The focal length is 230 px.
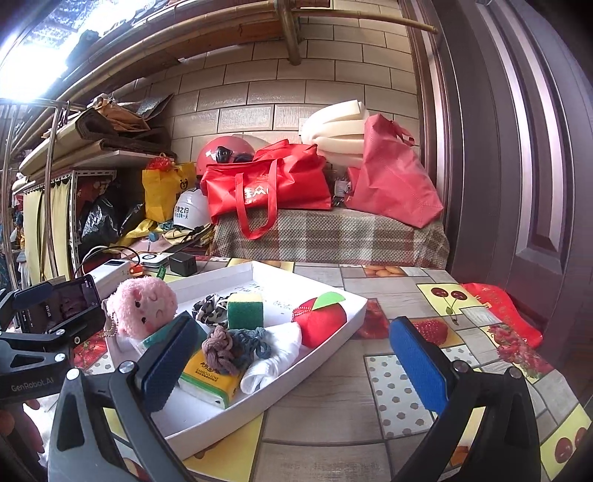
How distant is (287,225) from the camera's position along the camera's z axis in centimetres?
67.5

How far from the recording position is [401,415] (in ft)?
0.522

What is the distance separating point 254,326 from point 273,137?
2.979 feet

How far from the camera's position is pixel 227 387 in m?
0.166

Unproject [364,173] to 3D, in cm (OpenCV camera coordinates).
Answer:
(20.3, -22.4, 61.4)

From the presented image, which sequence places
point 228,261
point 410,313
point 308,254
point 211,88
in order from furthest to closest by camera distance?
point 211,88
point 308,254
point 228,261
point 410,313

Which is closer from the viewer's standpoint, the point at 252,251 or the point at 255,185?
the point at 255,185

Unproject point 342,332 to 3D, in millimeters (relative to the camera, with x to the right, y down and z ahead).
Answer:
(56, 94, 249)

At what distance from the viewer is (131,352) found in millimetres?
207

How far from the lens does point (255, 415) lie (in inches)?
6.27

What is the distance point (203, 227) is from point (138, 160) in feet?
1.510

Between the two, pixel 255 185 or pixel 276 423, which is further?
pixel 255 185

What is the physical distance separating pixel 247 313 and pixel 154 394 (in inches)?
7.70

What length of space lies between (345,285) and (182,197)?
28.49 inches

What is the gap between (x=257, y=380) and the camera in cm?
17.4

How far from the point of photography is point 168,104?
0.930 meters

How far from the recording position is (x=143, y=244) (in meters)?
0.781
